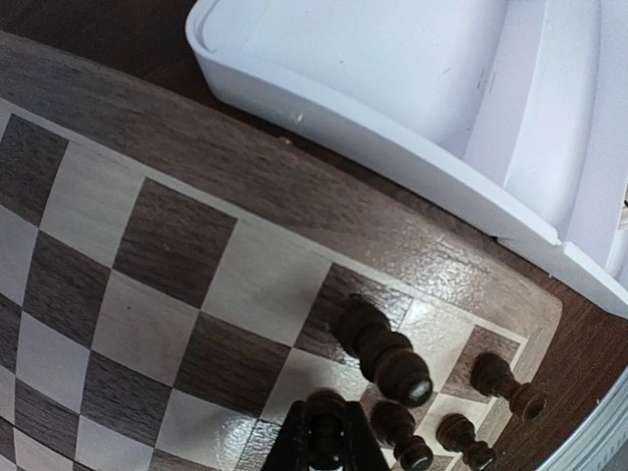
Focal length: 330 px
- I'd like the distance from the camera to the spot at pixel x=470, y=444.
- Roughly 10.1 cm
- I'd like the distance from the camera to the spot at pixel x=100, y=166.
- Roughly 8.2 cm
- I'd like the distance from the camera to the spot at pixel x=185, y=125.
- Roughly 8.6 cm
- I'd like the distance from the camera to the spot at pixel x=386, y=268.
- Roughly 10.3 cm
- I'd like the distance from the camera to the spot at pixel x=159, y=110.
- Roughly 8.4 cm
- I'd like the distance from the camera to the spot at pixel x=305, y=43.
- Roughly 10.9 cm
